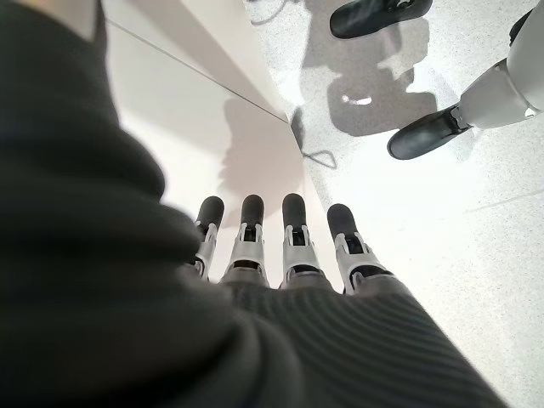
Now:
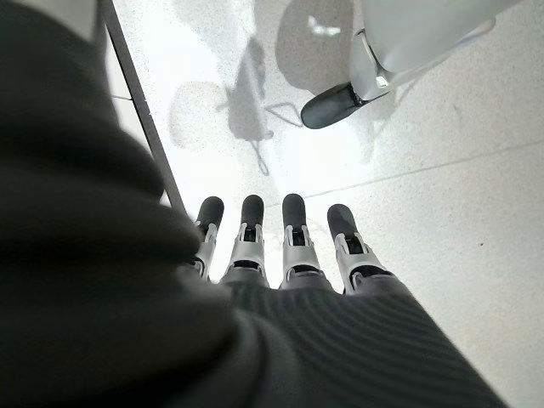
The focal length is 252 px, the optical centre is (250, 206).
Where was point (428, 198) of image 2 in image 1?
out of view
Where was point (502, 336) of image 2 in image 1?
out of view
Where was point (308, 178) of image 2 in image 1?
[475, 179]
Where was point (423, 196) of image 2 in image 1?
out of view
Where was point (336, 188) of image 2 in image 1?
[515, 187]
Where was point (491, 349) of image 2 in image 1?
out of view
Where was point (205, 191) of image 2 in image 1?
hidden
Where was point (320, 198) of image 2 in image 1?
[496, 201]
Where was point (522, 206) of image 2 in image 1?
out of view
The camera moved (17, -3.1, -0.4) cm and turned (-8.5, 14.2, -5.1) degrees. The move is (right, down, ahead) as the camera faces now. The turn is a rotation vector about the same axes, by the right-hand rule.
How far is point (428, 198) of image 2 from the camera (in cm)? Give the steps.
In image 1: out of view, so can't triangulate
Estimated depth ≈ 51.8 cm
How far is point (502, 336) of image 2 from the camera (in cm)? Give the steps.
In image 1: out of view, so can't triangulate
Estimated depth ≈ 56.2 cm
